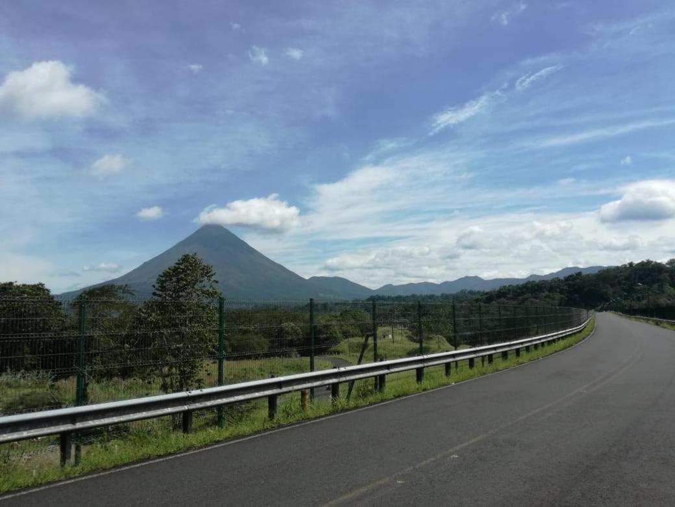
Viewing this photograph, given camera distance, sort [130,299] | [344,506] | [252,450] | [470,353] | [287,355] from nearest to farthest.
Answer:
1. [344,506]
2. [252,450]
3. [130,299]
4. [287,355]
5. [470,353]

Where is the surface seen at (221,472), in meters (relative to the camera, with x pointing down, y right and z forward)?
(2.51, -1.33, 6.42)

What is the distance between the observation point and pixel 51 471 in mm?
6598

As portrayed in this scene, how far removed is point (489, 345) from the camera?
1927 cm

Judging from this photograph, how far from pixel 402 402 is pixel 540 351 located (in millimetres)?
15080

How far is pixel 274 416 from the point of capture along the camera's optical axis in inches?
388

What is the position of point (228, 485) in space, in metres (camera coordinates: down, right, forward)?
(2.44, -1.14, 5.90)

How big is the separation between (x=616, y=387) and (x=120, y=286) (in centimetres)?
2557

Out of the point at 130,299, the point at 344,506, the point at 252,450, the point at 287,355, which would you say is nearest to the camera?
the point at 344,506

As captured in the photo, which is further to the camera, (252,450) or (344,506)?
(252,450)

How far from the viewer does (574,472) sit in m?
6.10

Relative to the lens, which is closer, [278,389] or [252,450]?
[252,450]

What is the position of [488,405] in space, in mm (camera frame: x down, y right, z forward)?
(2916, 2903, 10781)

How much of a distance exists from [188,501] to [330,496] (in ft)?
4.49

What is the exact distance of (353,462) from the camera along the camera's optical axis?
264 inches

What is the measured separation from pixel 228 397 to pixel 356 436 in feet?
7.64

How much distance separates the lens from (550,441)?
7.59 metres

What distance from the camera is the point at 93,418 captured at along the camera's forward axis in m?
7.40

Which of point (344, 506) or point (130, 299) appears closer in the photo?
point (344, 506)

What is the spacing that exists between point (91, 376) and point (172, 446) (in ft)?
5.81

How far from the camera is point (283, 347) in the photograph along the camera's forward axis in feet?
38.2

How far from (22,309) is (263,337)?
4525mm

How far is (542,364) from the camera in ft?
63.1
